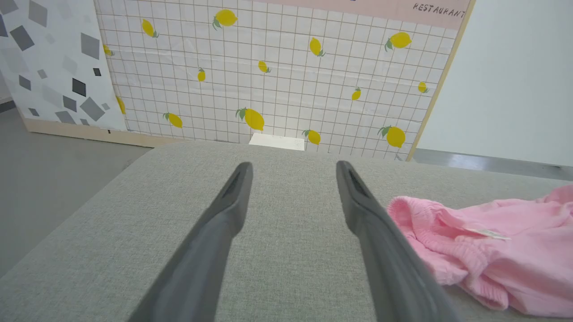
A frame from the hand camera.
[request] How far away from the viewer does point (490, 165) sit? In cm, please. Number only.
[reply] 113.9
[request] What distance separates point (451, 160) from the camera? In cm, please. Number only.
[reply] 113.7
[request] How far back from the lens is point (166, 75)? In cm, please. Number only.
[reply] 84.8
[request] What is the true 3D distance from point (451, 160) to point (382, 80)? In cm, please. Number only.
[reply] 68.7
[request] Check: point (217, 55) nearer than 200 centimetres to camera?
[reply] yes
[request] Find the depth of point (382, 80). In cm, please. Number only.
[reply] 80.3
